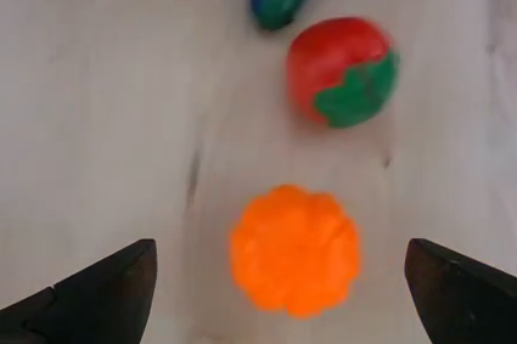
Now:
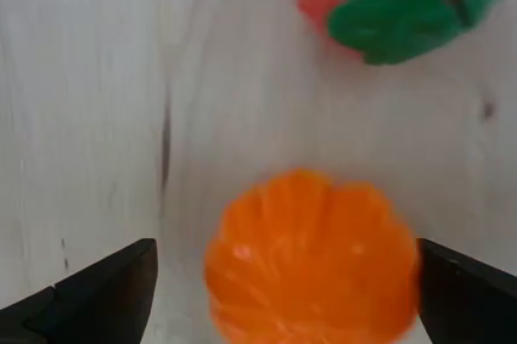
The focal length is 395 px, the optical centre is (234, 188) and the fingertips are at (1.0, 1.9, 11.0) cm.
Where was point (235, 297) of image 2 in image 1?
[254, 257]
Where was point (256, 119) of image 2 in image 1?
[255, 159]
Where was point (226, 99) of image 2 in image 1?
[237, 145]
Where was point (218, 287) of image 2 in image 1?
[245, 250]
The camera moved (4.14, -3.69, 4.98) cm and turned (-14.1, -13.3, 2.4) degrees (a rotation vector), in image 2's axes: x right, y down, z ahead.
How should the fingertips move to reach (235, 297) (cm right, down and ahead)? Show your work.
Same point in image 1: (254, 257)
Lens distortion: small
Corrected for the turn = (254, 257) rotated by (14.1, 13.3, -2.4) degrees = (349, 157)
Shift in y = 157 - 297 = -140 px
Pixels from centre = 157 - 188 = -31 px
Depth = (focal length * move down - pixels from centre * move ahead) / shift = (395 * (-3.69) - (-31) * 4.98) / (-140) = (-1457.55 - (-154.38)) / (-140) = -1303.17 / (-140) = 9.3 cm
Right of the camera = (x - centre x) * depth / focal length = (235 - 234) * 9.3 / 395 = 0.0 cm
Down from the camera = (y - centre y) * depth / focal length = (297 - 188) * 9.3 / 395 = 2.6 cm
Offset = (right, down, depth) - fingertips = (0.0, 2.6, 9.3) - (1.0, 1.9, 11.0) = (-1.0, 0.7, -1.7) cm
Between the fingers? yes
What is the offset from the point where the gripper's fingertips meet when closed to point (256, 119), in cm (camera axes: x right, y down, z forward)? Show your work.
Same point in image 1: (255, 159)
Lens distortion: small
Corrected for the turn = (255, 159) rotated by (14.1, 13.3, -2.4) degrees = (350, 51)
Shift in x = 350 - 256 = 94 px
Pixels from centre = 350 - 234 = 116 px
Depth = (focal length * move right - pixels from centre * move ahead) / shift = (395 * 4.14 - 116 * 4.98) / 94 = (1635.3 - 577.68) / 94 = 1057.62 / 94 = 11.3 cm
Right of the camera = (x - centre x) * depth / focal length = (256 - 234) * 11.3 / 395 = 0.6 cm
Down from the camera = (y - centre y) * depth / focal length = (119 - 188) * 11.3 / 395 = -2.0 cm
Offset = (right, down, depth) - fingertips = (0.6, -2.0, 11.3) - (1.0, 1.9, 11.0) = (-0.4, -3.9, 0.3) cm
Between the fingers? no
